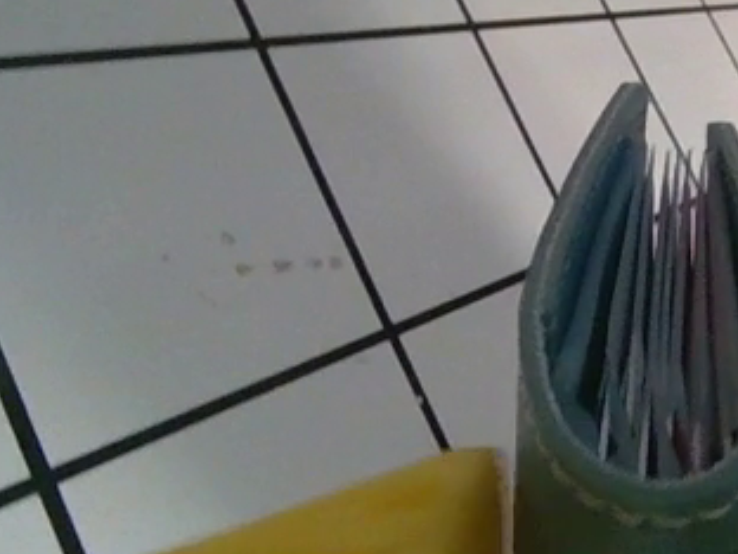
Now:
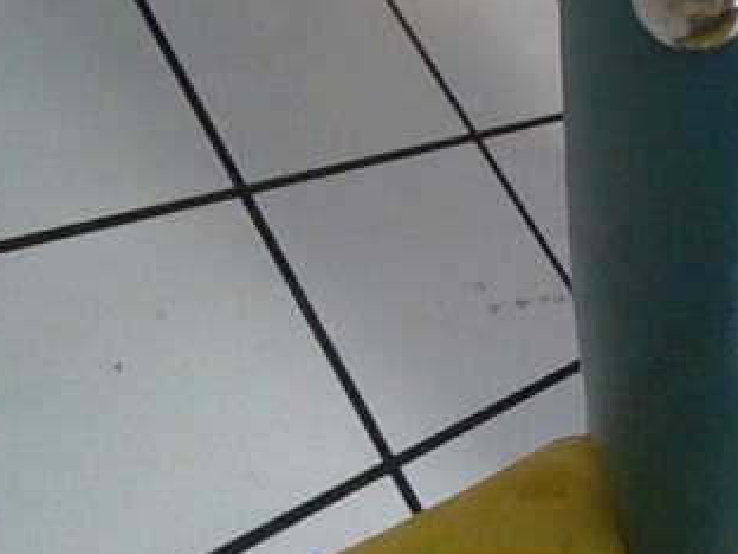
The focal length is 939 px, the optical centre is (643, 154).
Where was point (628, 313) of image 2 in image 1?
on the gripper
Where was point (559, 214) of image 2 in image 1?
[353, 155]
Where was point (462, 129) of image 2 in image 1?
[241, 31]
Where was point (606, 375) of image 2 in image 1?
on the gripper
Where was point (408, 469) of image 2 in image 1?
[69, 486]
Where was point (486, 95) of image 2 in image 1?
out of view
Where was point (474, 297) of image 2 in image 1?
[215, 252]
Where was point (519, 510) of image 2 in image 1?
on the gripper
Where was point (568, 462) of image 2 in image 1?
on the gripper
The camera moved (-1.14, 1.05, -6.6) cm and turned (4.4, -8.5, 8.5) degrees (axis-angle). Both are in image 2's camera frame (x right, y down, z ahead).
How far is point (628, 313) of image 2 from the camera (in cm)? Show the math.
Match in image 1: it moves with the camera, so can't triangulate
Depth ~ 6.0 cm
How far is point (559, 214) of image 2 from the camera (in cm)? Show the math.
Match in image 1: (353, 155)
Lens distortion: small
Corrected for the turn = (353, 155) rotated by (-4.4, 8.5, -8.5) degrees = (507, 257)
Disparity in x = 507 - 559 = -52 px
Pixels from centre = 507 - 643 = -136 px
Depth = (focal length * move right - pixels from centre * move ahead) / disparity = (939 * (-1.14) - (-136) * (-6.6)) / (-52) = (-1070.46 - 897.6) / (-52) = -1968.06 / (-52) = 37.8 cm
